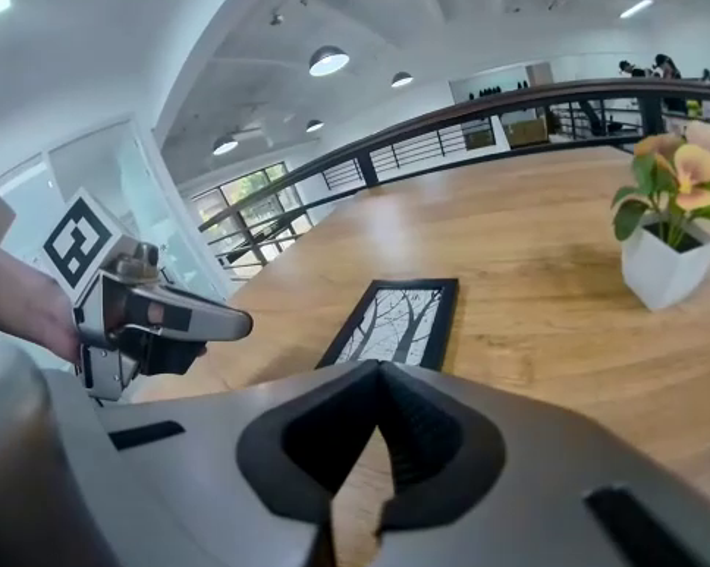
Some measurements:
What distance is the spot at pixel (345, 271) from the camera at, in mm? approx. 372mm
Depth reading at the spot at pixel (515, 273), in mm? approx. 212mm
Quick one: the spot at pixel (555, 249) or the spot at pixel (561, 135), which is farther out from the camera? the spot at pixel (561, 135)
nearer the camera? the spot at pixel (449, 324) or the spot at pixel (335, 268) the spot at pixel (449, 324)
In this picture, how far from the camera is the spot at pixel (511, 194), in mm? approx. 364mm
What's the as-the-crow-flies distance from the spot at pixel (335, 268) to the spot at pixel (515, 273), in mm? approx. 284mm
